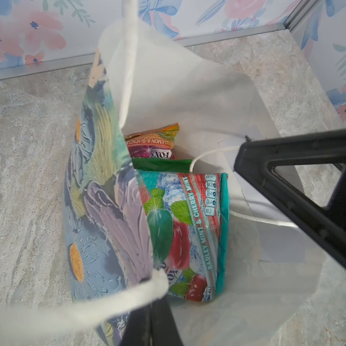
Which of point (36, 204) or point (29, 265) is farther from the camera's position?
point (36, 204)

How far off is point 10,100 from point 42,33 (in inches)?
5.33

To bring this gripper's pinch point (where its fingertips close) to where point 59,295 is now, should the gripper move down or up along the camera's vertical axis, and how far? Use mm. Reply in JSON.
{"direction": "down", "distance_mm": 130}

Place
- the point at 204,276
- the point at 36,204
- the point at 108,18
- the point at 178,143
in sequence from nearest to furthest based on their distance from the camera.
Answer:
1. the point at 204,276
2. the point at 178,143
3. the point at 36,204
4. the point at 108,18

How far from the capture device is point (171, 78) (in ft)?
0.512

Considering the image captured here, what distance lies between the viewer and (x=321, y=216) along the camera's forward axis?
0.289 ft

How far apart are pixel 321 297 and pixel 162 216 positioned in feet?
1.472

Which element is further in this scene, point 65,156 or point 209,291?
point 65,156

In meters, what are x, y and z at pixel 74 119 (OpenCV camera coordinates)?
(-0.196, -0.100, 0.369)

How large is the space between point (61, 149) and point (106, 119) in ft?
1.016

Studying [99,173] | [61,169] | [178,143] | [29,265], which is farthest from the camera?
[61,169]

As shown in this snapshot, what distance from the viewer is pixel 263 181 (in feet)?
0.339

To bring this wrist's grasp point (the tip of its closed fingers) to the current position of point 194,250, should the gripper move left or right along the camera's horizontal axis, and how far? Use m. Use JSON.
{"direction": "right", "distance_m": 0.031}

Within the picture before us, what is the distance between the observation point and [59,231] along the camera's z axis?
310 mm

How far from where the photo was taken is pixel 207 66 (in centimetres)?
15.2

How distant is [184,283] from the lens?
7.61 inches

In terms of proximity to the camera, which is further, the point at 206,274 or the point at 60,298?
the point at 60,298

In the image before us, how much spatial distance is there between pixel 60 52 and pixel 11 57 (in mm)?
93

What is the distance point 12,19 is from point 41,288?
425mm

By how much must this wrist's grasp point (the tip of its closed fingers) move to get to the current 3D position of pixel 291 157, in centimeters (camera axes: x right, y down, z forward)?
(6.6, -5.9, 0.5)

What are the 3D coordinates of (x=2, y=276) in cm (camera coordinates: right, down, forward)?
(-26.4, 15.0, 27.0)

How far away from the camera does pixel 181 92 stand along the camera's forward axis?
0.181 metres

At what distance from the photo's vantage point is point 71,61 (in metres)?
0.405

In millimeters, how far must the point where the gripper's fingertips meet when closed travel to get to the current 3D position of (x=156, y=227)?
103

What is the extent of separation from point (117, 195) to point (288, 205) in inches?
3.18

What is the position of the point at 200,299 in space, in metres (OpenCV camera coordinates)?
(0.026, 0.118, 0.194)

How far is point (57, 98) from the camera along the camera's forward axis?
14.50 inches
